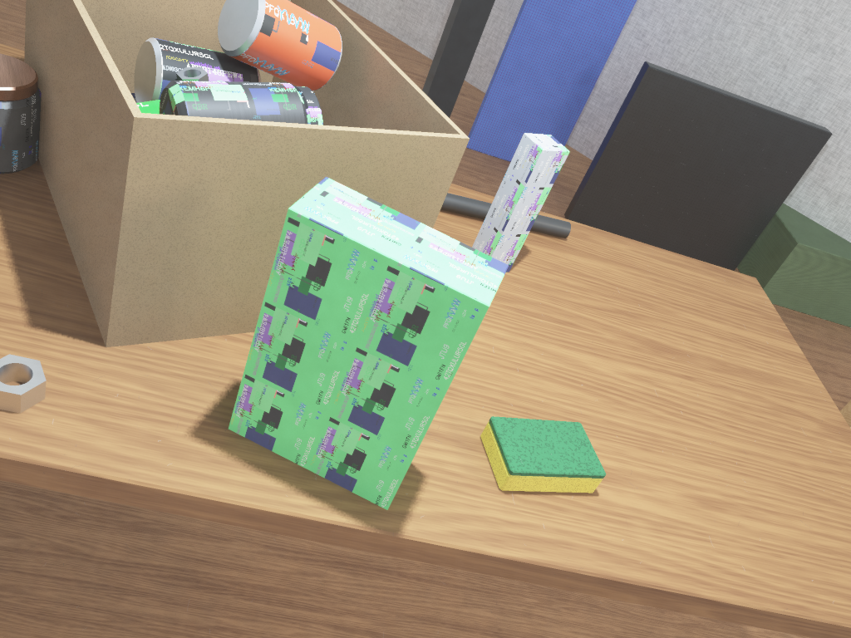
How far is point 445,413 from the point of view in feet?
2.411

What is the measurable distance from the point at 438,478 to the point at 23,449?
32.8cm

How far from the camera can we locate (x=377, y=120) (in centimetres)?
81.0

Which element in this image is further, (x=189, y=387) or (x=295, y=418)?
(x=189, y=387)

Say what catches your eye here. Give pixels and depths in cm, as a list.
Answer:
- nut (25, 391): 56.5 cm
- box (520, 197): 89.2 cm

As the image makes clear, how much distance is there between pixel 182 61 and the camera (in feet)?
2.426

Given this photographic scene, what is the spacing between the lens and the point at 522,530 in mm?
654

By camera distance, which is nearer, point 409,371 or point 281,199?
point 409,371

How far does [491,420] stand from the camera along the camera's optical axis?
707 mm

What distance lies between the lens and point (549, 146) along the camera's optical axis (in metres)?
0.869

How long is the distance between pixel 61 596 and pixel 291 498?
1055mm

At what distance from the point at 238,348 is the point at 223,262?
0.303 feet

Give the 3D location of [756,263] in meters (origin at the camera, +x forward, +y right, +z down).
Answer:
(3.497, 1.526, -0.255)

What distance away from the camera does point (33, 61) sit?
802 millimetres

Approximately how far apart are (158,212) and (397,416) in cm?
24.4

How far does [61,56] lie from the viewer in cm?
69.5

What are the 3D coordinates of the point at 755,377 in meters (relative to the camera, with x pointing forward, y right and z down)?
(0.991, 0.430, 0.076)

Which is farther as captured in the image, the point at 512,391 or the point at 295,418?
the point at 512,391
